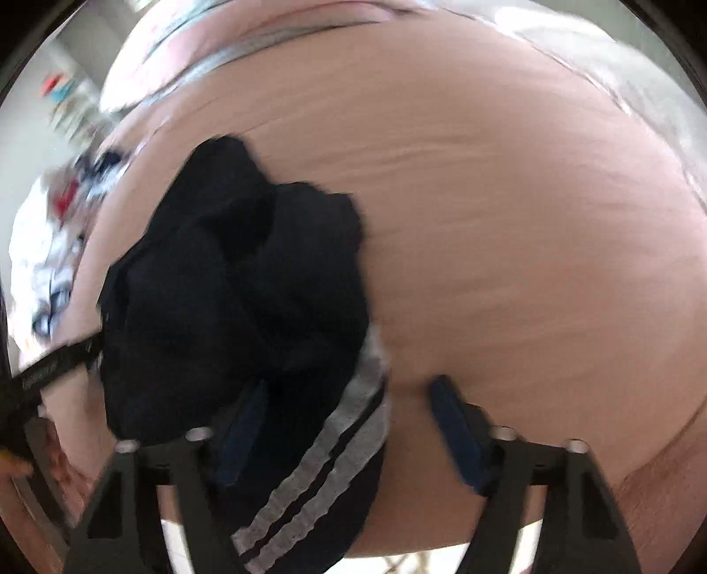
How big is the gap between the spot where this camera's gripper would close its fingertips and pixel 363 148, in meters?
0.135

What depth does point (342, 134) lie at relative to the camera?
0.506ft

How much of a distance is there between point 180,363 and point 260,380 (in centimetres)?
4.5

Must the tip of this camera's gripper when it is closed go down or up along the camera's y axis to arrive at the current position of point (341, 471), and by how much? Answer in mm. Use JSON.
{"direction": "down", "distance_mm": 31}

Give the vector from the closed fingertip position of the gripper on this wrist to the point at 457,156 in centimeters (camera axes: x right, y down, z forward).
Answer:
(5.9, -12.3, 0.2)

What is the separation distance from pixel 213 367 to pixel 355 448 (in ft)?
0.232

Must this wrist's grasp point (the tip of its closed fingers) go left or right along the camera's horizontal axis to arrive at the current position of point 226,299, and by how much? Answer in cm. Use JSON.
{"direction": "left", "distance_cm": 5.7}

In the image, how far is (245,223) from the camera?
12.4cm

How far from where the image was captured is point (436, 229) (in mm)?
124

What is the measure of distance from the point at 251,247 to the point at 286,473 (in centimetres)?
10.4

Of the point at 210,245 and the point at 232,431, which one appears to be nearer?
the point at 232,431

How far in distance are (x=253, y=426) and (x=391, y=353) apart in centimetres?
6.5

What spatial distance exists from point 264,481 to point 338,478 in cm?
3.4

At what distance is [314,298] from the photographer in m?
0.109

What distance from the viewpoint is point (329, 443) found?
0.101 metres

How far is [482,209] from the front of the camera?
12.1 cm

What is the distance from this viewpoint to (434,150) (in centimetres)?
13.5

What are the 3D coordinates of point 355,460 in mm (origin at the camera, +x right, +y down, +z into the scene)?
(1, 61, 97)

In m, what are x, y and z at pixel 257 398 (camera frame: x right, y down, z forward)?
(-0.038, 0.037, 0.101)

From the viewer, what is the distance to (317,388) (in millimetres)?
106

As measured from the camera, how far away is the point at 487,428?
0.243 ft

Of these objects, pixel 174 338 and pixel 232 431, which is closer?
pixel 232 431

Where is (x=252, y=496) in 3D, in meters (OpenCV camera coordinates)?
(-0.045, 0.085, 0.096)

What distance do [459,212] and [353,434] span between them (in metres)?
0.113

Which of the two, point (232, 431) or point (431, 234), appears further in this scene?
point (431, 234)
